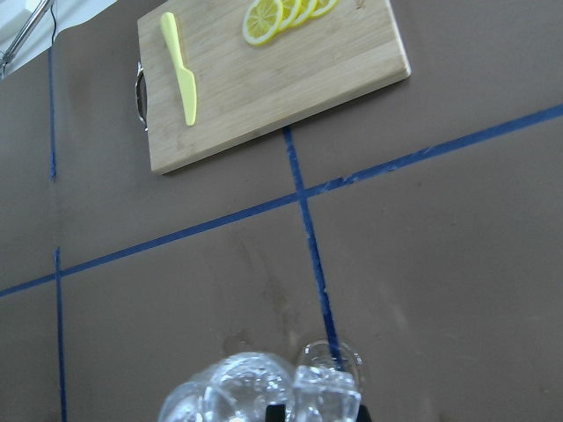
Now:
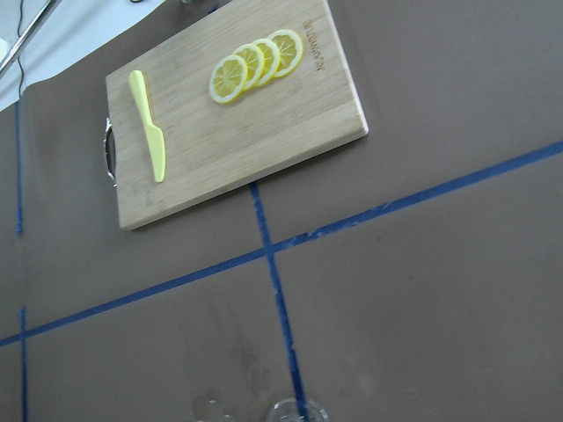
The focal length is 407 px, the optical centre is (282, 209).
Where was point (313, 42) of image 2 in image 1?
out of view
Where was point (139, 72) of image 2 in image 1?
[171, 14]
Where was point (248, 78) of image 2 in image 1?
[283, 18]
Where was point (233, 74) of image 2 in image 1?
[268, 13]
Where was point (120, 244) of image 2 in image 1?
[151, 188]
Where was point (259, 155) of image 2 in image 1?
[293, 97]
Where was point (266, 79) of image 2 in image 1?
[303, 19]
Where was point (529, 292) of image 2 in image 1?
out of view
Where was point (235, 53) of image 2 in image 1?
out of view
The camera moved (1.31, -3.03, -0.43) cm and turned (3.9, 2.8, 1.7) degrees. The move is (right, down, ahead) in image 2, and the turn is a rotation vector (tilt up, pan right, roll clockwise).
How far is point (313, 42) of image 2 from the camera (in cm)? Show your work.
Match in image 1: out of view, so can't triangulate
Depth by eye ≈ 46.0 cm
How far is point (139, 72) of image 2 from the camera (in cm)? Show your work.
Match in image 1: (171, 14)
Lens distortion: small
With the camera's turn undone = (171, 14) rotated by (-3.9, -2.8, -1.7) degrees = (148, 48)
Shift in y = 48 - 72 = -24 px
Pixels from centre = 48 - 209 = -161 px
Depth = (focal length × move down - pixels from centre × move ahead) / shift = (407 × (-3.03) - (-161) × (-0.43)) / (-24) = (-1233.21 - 69.23) / (-24) = -1302.44 / (-24) = 54.3 cm
